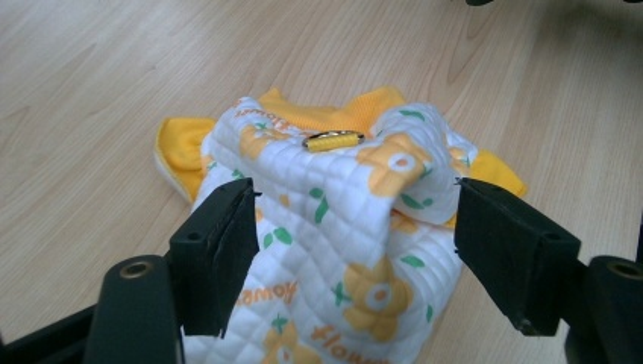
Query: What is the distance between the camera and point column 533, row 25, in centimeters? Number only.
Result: 25.9
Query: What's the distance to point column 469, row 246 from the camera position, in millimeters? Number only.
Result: 94
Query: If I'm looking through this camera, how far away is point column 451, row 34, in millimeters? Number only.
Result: 259
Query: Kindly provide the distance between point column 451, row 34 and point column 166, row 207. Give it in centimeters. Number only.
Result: 24.6
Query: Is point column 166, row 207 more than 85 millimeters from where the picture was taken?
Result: yep
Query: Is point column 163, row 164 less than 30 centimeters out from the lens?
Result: yep
